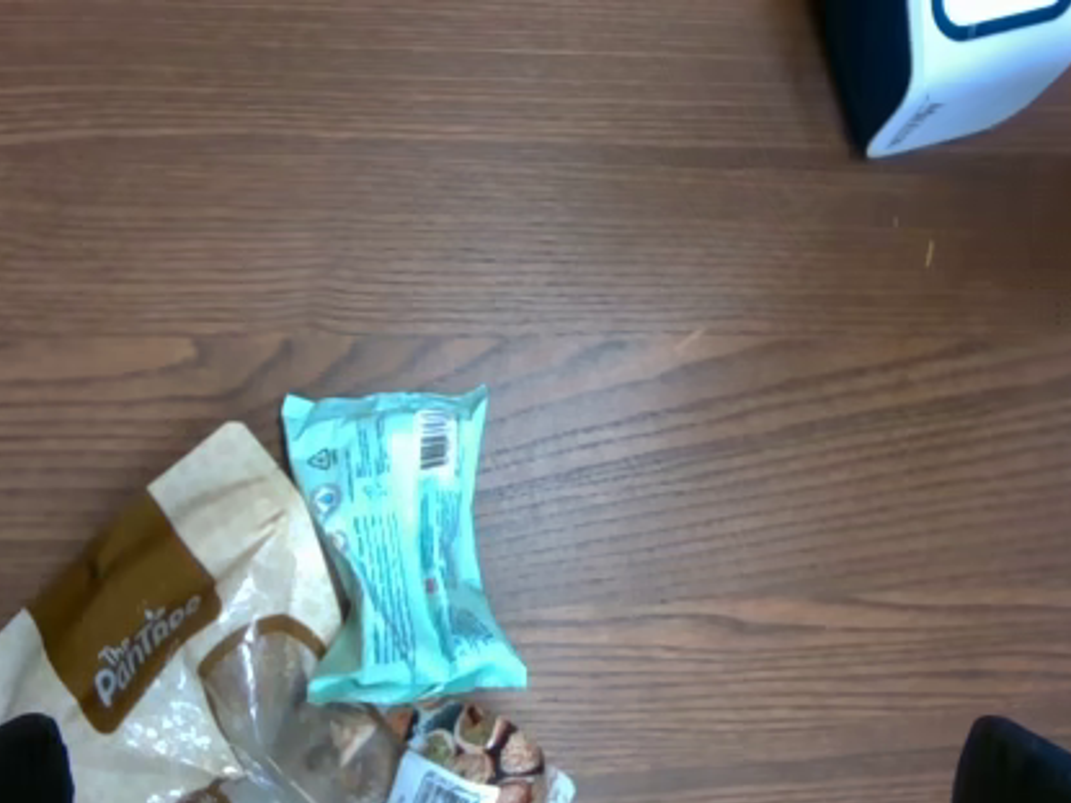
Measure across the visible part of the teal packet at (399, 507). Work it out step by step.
Physical span ≈ 12.2 cm
Endpoints: (388, 394), (419, 697)
Span in the image = √((419 - 388)² + (697 - 394)²) = 305 px
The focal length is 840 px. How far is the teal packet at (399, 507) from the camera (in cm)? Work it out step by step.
Depth = focal length × physical span / span in the image = 840 × 12.2 / 305 = 33.6 cm
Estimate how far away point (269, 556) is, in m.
0.32
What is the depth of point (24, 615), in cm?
33.0
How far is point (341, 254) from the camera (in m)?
0.36
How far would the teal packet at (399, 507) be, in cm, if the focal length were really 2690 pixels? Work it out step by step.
Depth = focal length × physical span / span in the image = 2690 × 12.2 / 305 = 107.6 cm
